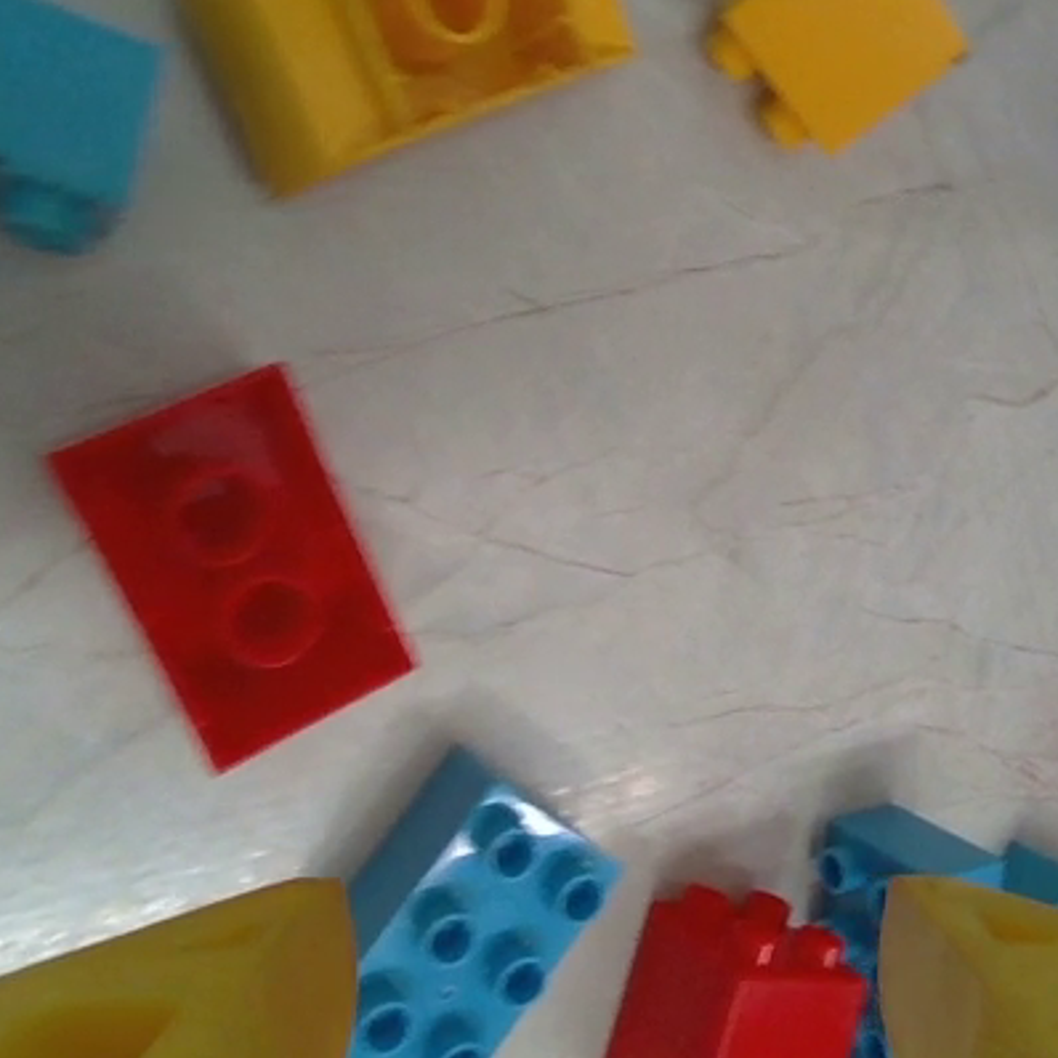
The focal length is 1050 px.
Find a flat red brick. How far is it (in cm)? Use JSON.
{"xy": [232, 559], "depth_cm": 13.9}
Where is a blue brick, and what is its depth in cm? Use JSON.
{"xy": [469, 950], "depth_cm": 16.3}
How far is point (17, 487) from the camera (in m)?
0.145
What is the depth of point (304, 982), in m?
0.079
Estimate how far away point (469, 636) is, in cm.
18.1
